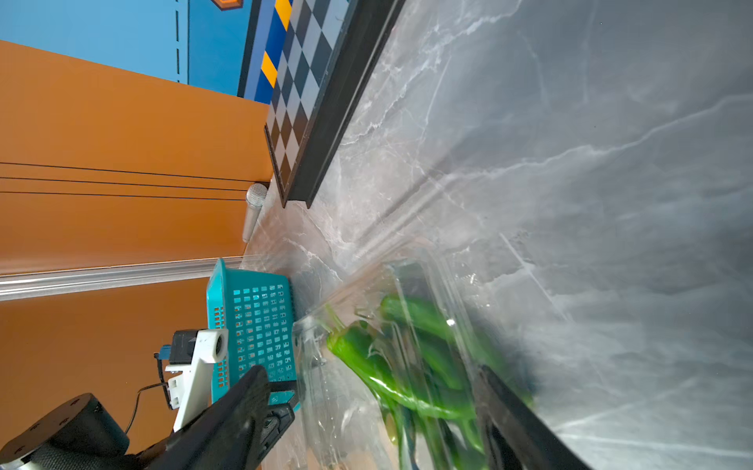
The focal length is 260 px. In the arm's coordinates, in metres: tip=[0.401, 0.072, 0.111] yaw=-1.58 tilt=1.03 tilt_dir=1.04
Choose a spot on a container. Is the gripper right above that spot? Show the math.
Container: at (388, 415)
Going straight down, the gripper lands at: (512, 323)
Gap right in the image ≈ -0.088 m
Gap up in the image ≈ -0.093 m
Image right, in the arm's axes = (cos(yaw), sin(yaw)) = (cos(-1.58), sin(-1.58)) = (-0.009, -1.000)
Image up, in the arm's axes = (-sin(yaw), cos(yaw)) = (1.000, -0.009)
Move = gap right × image right + gap up × image up = -0.088 × (-0.009, -1.000) + (-0.093) × (1.000, -0.009) = (-0.092, 0.089) m
Target = tip + move = (0.401, 0.072) + (-0.092, 0.089) = (0.309, 0.161) m
Distance to move = √((-0.092)² + 0.089²) = 0.128 m
Lined up (within 0.02 m)? 0.128 ≥ 0.02, so no
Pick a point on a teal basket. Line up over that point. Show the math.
Teal basket: at (249, 306)
Going straight down, the gripper lands at: (512, 323)
Gap right in the image ≈ -0.348 m
Gap up in the image ≈ -0.064 m, after correcting for the viewing angle (in raw pixels, the point is above the landing spot)
Image right, in the arm's axes = (cos(yaw), sin(yaw)) = (cos(-1.58), sin(-1.58)) = (-0.009, -1.000)
Image up, in the arm's axes = (-sin(yaw), cos(yaw)) = (1.000, -0.009)
Move = gap right × image right + gap up × image up = -0.348 × (-0.009, -1.000) + (-0.064) × (1.000, -0.009) = (-0.061, 0.349) m
Target = tip + move = (0.401, 0.072) + (-0.061, 0.349) = (0.340, 0.421) m
Distance to move = √((-0.061)² + 0.349²) = 0.354 m
Already lined up (within 0.02 m)? 0.354 ≥ 0.02, so no
